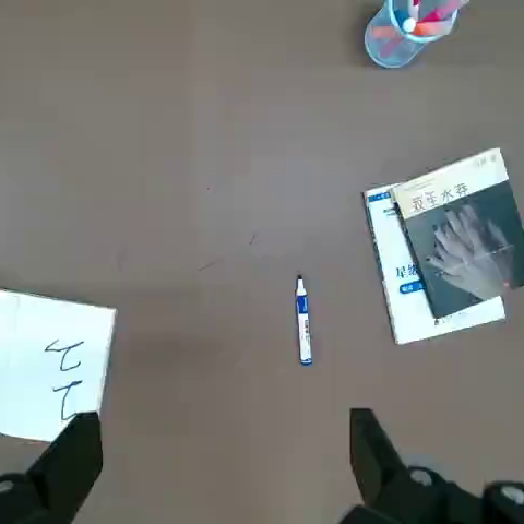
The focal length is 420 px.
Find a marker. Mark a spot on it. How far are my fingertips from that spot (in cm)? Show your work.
Where the fingertips would meet: pixel (229, 411), depth ≈ 15.6 cm
Marker: pixel (304, 321), depth ≈ 63.5 cm
Forward = object depth − fingertip depth = 63.5 − 15.6 = 47.9 cm
Right of the fingertips ≈ 8.6 cm
Down from the fingertips ≈ 3.2 cm
Straight-line distance = √(forward² + right² + down²) = √(47.9² + 8.6² + 3.2²) = 48.8 cm
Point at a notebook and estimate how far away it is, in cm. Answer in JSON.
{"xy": [7, 354], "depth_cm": 62.0}
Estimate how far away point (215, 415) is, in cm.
64.8
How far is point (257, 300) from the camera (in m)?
0.638
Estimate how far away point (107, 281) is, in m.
0.626
